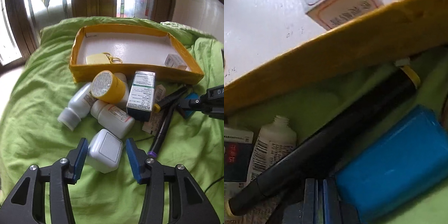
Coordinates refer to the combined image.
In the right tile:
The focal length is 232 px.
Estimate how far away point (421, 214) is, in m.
0.09
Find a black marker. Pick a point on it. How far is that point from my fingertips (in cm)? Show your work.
Where the fingertips would meet: at (317, 191), depth ≈ 12.9 cm
Black marker: at (325, 135), depth ≈ 12.3 cm
Forward = object depth - fingertip depth = 12.3 - 12.9 = -0.6 cm
Right of the fingertips ≈ 0.4 cm
Down from the fingertips ≈ -3.2 cm
Straight-line distance = √(forward² + right² + down²) = √((-0.6)² + 0.4² + (-3.2)²) = 3.3 cm
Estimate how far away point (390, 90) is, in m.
0.11
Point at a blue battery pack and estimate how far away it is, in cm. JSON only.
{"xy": [396, 162], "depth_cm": 10.2}
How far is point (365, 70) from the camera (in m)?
0.13
